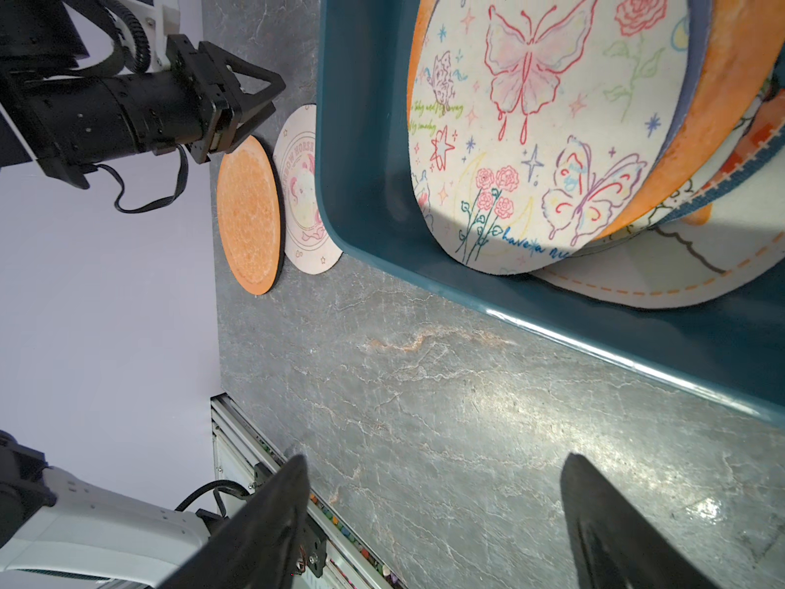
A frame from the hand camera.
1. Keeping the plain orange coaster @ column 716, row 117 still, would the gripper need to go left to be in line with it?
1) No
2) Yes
1
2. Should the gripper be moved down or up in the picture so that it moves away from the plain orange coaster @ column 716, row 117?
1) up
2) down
2
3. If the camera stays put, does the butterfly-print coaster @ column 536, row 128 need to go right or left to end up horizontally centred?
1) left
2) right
1
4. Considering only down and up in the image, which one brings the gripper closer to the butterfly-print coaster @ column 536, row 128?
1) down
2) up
2
